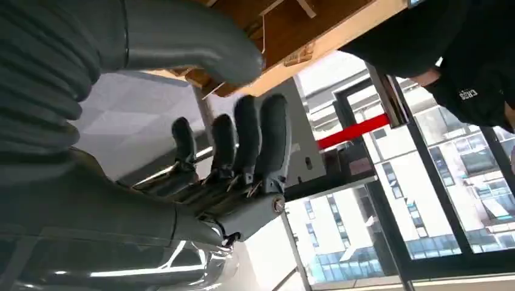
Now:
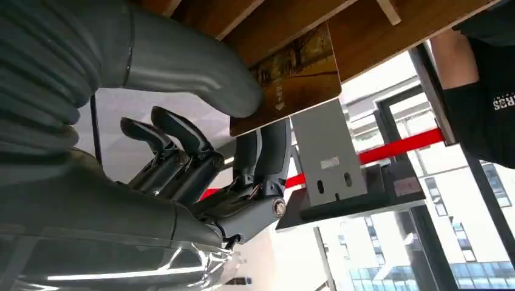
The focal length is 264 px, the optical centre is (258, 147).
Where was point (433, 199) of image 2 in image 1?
[390, 183]
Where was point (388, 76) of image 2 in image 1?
[345, 70]
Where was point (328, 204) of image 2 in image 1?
[291, 187]
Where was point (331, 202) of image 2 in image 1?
[295, 185]
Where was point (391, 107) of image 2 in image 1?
[348, 97]
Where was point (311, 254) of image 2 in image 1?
[281, 244]
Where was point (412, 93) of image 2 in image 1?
[367, 84]
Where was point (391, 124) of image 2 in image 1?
[349, 113]
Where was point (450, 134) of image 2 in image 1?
[394, 117]
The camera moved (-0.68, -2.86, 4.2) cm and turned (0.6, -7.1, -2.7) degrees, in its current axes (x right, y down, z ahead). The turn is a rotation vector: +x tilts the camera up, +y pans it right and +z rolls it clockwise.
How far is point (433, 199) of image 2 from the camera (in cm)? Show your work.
Match in image 1: (390, 183)
Lens distortion: small
Without the rotation = (390, 183) rotated by (-0.6, 7.1, 2.7) degrees = (432, 196)
Shift in y = 196 - 199 = -3 px, too small to triangulate
Depth ≈ 298.6 cm
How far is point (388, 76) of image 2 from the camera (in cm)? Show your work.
Match in image 1: (345, 70)
Lens distortion: small
Without the rotation = (345, 70) rotated by (-0.6, 7.1, 2.7) degrees = (386, 74)
Shift in x = 386 - 388 = -2 px, too small to triangulate
Depth ≈ 270.0 cm
